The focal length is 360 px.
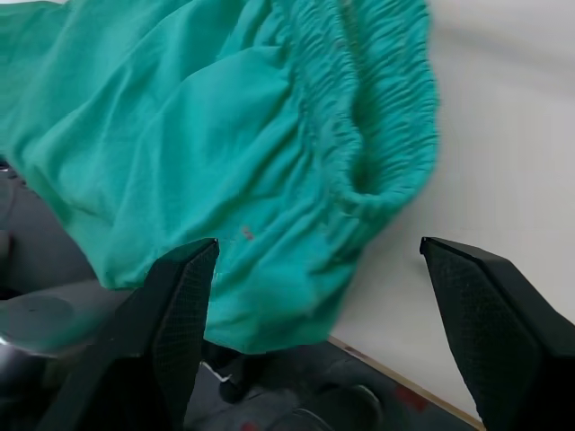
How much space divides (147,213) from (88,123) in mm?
66

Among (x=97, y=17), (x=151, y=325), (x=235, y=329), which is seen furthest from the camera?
(x=97, y=17)

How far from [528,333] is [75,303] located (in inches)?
14.03

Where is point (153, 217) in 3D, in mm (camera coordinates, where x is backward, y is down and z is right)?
(-142, 1, -52)

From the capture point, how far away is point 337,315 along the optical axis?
0.12 metres

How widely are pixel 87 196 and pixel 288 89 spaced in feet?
0.34

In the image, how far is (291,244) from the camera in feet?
0.38

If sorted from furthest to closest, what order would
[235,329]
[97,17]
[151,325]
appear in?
1. [97,17]
2. [235,329]
3. [151,325]

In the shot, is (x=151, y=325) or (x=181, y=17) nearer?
(x=151, y=325)

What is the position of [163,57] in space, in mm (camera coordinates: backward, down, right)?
(-155, -70, -53)

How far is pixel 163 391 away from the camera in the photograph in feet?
0.21

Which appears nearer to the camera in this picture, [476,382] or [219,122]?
[476,382]

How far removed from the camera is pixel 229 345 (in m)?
0.12

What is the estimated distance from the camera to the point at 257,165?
0.13 metres

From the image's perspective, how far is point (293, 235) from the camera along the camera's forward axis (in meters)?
0.12

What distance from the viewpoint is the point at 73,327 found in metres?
0.31

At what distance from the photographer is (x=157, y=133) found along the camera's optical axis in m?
0.14

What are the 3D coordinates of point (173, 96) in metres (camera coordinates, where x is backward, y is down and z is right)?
(-0.146, -0.049, -0.045)

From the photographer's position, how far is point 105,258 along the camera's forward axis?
5.98 inches

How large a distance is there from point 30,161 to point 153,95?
3.24 inches

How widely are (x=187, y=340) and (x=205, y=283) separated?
0.02 m

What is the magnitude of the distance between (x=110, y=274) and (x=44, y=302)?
0.23 m

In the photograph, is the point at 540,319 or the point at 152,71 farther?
the point at 152,71
